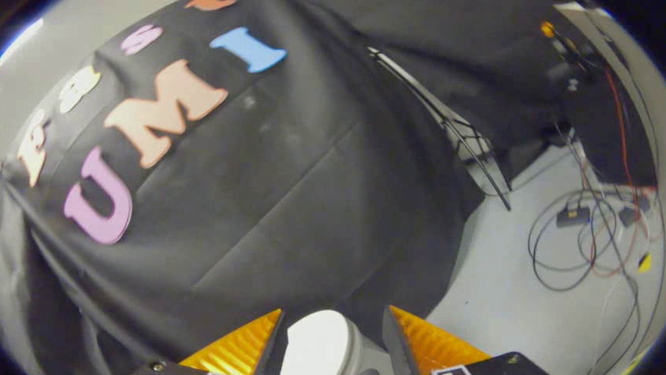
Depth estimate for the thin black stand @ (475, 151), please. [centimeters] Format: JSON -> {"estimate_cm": 106}
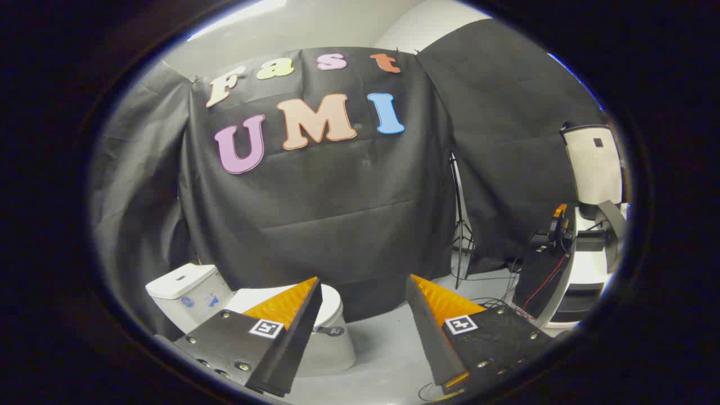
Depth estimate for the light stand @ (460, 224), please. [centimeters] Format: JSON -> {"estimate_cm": 109}
